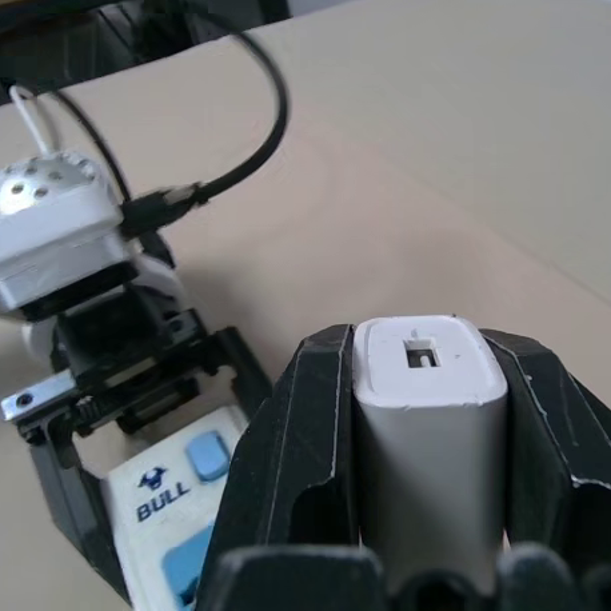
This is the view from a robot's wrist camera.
direct distance the blue switch seen at (208, 454)–the white charger seen at (430, 383)	15.5 cm
nearest to cam (the blue switch seen at (208, 454)|the white charger)	the white charger
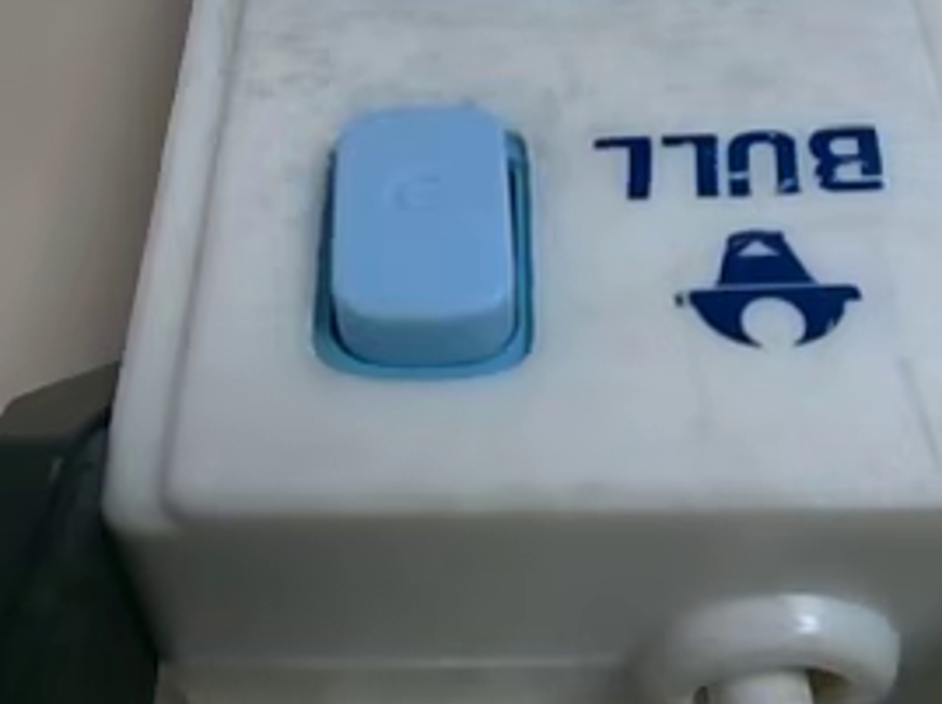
direct distance the blue switch seen at (421, 232)–the white power strip seen at (600, 397)	1.4 cm
